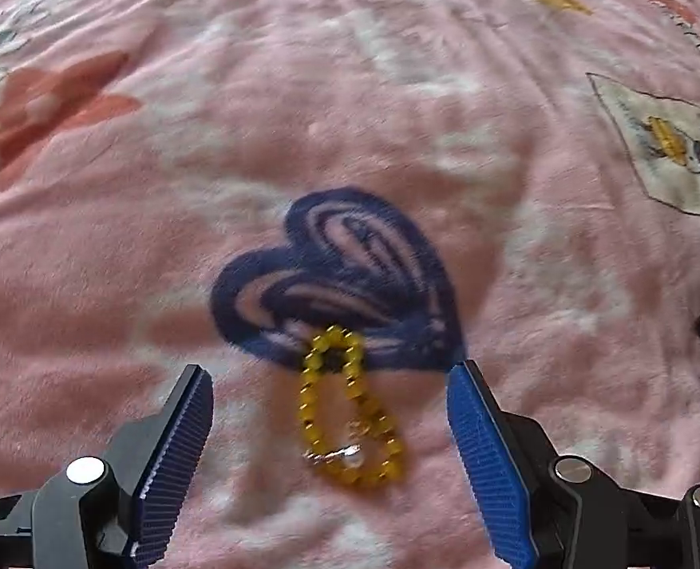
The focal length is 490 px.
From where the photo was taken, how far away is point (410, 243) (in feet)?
0.845

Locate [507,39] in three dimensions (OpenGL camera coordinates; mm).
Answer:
(152, 230, -408)

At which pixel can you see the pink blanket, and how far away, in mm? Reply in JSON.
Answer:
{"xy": [251, 69], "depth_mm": 332}

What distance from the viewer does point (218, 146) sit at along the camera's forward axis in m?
0.278

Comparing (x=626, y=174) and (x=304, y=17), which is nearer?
(x=626, y=174)

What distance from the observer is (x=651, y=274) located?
26.1 cm

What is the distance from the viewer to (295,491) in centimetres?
18.7

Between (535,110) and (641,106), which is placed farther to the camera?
(641,106)

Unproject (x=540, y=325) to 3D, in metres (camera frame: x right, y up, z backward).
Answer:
(0.100, -0.022, -0.244)

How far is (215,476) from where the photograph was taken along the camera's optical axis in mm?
186

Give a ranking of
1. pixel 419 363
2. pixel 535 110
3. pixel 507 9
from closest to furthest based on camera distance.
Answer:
pixel 419 363
pixel 535 110
pixel 507 9

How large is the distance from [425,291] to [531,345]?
2.44 inches

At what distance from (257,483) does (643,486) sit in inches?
7.17

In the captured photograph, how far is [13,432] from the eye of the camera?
0.576 ft

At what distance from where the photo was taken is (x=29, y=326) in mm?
202

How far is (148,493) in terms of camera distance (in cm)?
7.3

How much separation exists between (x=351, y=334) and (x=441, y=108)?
186mm

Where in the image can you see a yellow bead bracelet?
(346, 412)

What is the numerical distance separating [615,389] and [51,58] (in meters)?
0.473
